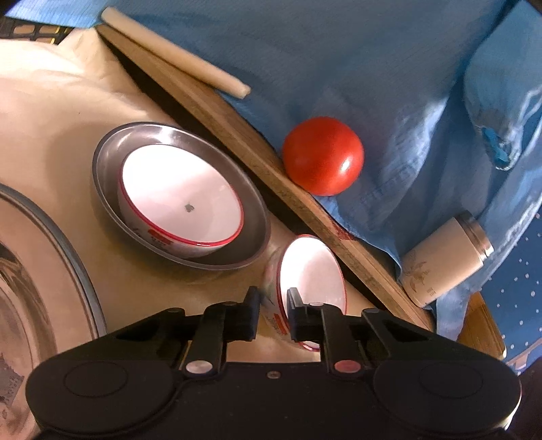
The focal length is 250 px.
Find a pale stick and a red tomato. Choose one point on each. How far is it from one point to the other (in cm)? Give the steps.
Pale stick: pixel (175, 55), depth ~ 20.0 cm
Red tomato: pixel (324, 155), depth ~ 18.7 cm
Difference across the image ~ 18.8 cm
Depth difference = 20.0 - 18.7 = 1.3 cm
Straight-line distance = sqrt(difference across the image**2 + depth difference**2) = sqrt(18.8**2 + 1.3**2) = 18.8 cm
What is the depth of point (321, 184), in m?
0.198
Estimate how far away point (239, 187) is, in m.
0.192
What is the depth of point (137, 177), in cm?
14.0
